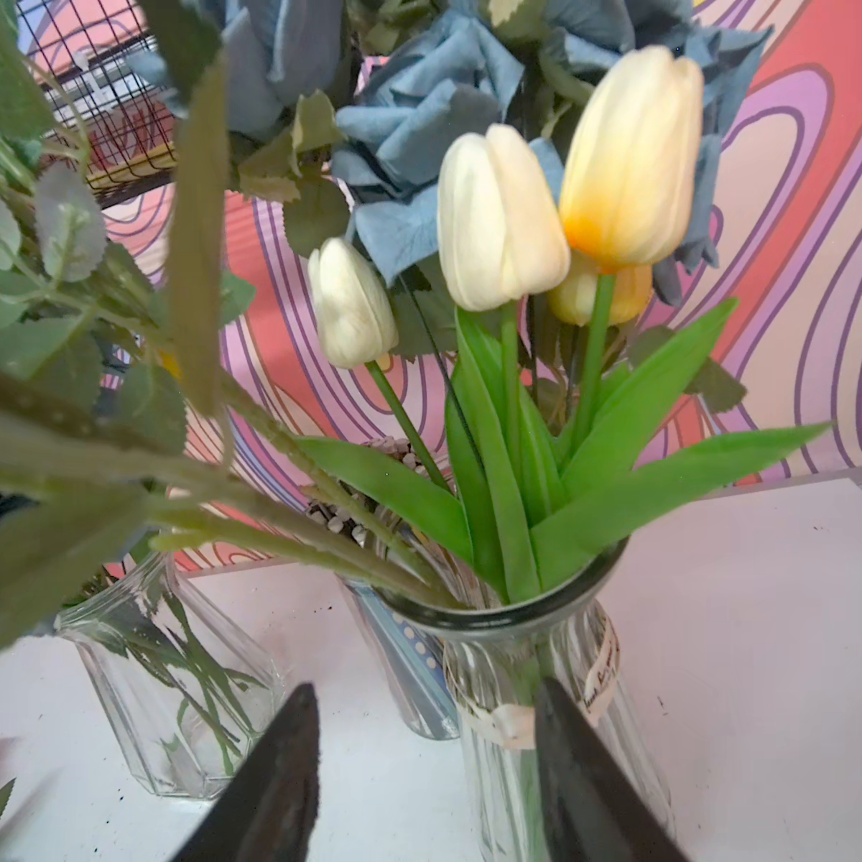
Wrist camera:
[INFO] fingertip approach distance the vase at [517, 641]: 1.8 inches
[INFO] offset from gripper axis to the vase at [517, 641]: right by 1.0 inches / down by 1.4 inches
